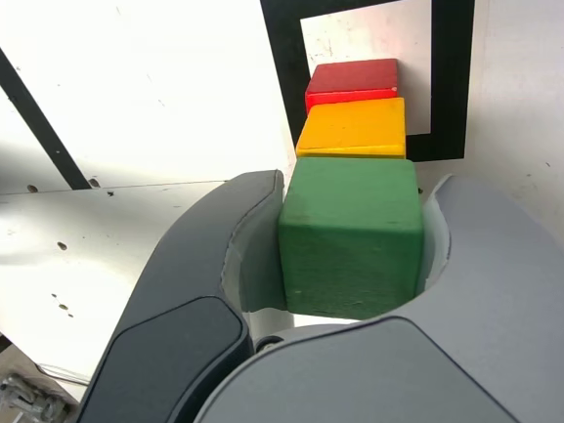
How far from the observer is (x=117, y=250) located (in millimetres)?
344

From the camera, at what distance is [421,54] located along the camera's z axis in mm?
187

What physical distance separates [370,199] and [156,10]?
0.166m

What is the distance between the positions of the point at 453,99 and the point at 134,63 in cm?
18.0

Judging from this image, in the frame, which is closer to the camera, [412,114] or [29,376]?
[412,114]

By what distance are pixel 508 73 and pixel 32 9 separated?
259 mm

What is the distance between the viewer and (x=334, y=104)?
0.168 metres

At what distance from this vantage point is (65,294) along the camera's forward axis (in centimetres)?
41.7

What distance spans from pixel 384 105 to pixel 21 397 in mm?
3470

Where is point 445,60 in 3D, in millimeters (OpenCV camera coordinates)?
(81, -75, 186)

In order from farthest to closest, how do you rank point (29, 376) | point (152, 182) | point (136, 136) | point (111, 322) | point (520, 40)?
point (29, 376) > point (111, 322) > point (152, 182) > point (136, 136) > point (520, 40)

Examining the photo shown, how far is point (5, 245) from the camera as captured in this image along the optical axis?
380mm

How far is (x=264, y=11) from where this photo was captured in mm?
190

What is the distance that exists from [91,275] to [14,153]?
0.140 m

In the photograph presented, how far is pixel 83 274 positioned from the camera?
382 millimetres

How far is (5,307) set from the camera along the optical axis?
47.1 centimetres

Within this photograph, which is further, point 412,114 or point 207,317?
point 412,114

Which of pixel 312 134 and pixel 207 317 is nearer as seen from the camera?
pixel 207 317

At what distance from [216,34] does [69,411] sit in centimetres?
361.3

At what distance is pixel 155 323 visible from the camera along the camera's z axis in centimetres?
7.2

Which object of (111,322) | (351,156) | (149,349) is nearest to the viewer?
(149,349)

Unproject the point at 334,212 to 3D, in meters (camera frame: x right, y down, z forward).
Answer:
(0.015, 0.000, 0.107)

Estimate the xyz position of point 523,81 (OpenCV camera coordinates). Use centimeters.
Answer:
(11.9, -6.4, 18.5)
